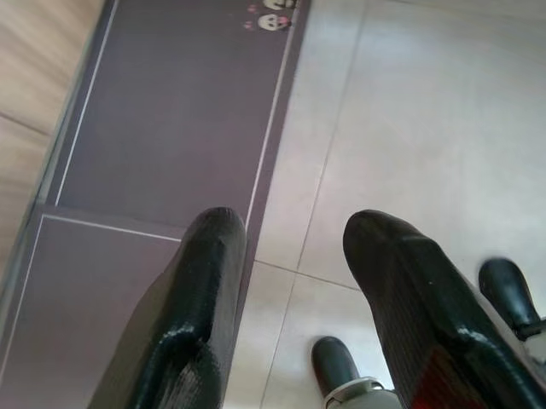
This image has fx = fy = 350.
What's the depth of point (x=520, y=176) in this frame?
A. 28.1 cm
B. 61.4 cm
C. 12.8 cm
B. 61.4 cm
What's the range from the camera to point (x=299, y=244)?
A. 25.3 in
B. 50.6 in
A. 25.3 in
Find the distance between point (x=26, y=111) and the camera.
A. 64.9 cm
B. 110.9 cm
A. 64.9 cm
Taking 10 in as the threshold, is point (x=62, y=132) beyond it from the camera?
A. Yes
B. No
A. Yes
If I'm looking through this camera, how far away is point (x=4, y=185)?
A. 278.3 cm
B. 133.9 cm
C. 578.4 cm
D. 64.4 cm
D. 64.4 cm
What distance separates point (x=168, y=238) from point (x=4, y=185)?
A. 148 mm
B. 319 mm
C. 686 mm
B. 319 mm
